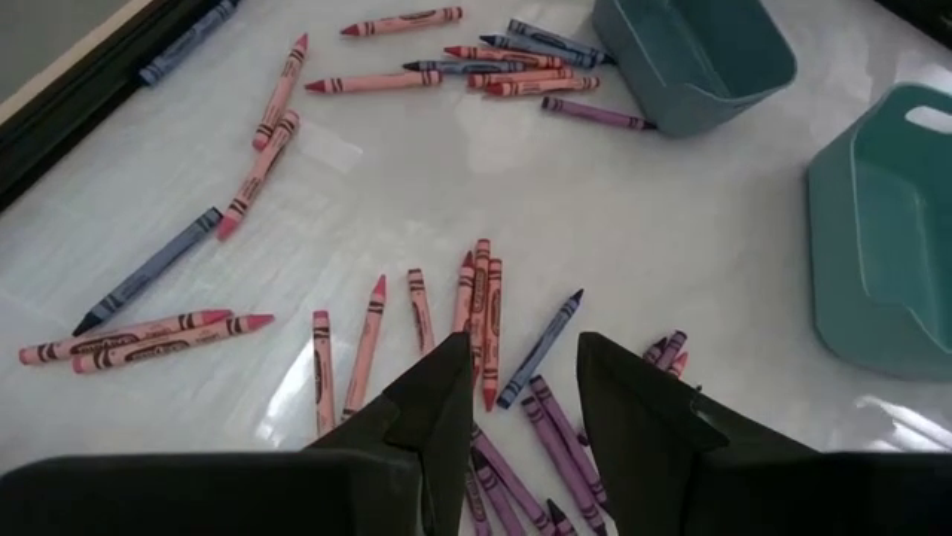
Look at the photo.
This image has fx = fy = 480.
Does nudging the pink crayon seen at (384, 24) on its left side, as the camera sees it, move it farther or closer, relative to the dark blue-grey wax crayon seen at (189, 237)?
Farther.
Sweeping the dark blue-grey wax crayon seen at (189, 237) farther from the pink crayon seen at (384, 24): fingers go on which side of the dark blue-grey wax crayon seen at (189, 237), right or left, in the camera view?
Right.
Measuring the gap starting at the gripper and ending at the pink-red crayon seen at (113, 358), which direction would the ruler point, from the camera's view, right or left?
Left.
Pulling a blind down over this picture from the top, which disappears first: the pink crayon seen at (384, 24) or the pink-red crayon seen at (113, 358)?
The pink crayon.
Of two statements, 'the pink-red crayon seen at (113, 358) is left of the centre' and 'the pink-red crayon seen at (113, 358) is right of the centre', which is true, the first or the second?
The first.
